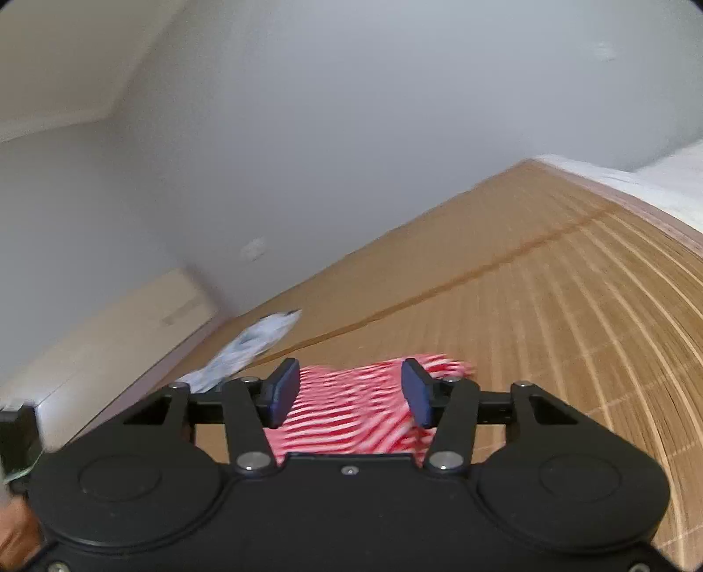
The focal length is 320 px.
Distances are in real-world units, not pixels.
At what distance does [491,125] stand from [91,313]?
2.273m

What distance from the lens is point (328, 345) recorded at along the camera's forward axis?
1.750ft

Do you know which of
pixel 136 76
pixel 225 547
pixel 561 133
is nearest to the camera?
pixel 225 547

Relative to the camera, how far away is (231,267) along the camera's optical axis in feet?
6.560

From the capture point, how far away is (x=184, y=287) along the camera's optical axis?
6.932ft

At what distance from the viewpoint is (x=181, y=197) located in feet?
6.236

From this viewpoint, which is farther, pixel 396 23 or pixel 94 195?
pixel 94 195

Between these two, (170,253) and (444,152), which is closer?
(444,152)

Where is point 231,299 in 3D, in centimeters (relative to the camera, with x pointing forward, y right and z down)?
(215.3, -77.0, 3.0)

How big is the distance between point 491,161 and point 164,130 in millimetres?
1928

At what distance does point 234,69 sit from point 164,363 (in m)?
1.714

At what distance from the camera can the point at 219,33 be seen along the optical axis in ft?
4.363

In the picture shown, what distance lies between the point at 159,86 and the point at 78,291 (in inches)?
54.58

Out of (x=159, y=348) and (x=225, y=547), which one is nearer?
(x=225, y=547)

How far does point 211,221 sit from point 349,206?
0.899m

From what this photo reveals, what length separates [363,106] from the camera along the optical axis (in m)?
1.330

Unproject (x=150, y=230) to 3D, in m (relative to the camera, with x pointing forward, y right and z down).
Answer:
(2.082, -1.421, -0.466)

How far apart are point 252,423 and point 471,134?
57.90 inches

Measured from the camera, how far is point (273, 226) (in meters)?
1.778

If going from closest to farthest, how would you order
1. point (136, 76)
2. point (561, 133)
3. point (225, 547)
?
point (225, 547), point (561, 133), point (136, 76)

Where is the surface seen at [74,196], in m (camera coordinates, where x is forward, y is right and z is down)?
(1.660, -1.887, -0.683)

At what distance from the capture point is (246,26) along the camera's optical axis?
1.274 m

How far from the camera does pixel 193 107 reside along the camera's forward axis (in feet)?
5.241
